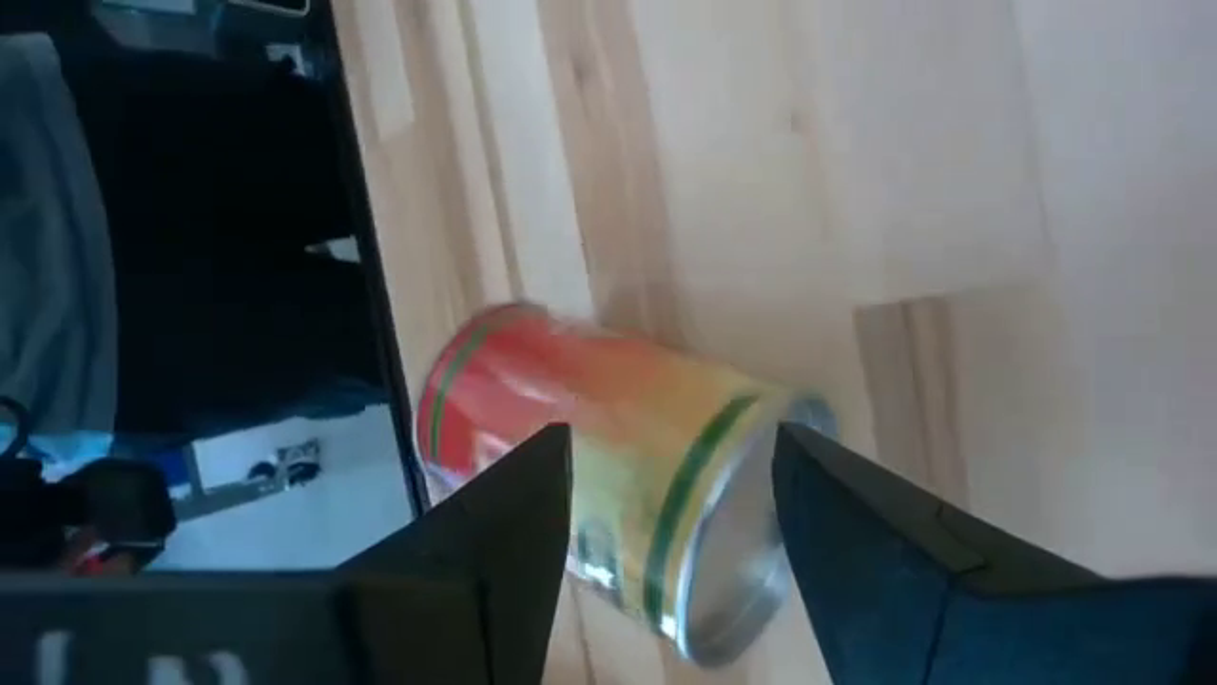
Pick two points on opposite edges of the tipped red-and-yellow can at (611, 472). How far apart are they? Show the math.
Real span: about 6.0 cm
Edges: (578, 578), (653, 343)
Span in pixels = sqrt((653 - 578)^2 + (578 - 343)^2) = 247 px
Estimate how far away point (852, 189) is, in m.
0.154
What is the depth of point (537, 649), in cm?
7.9
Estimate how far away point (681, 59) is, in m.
0.182
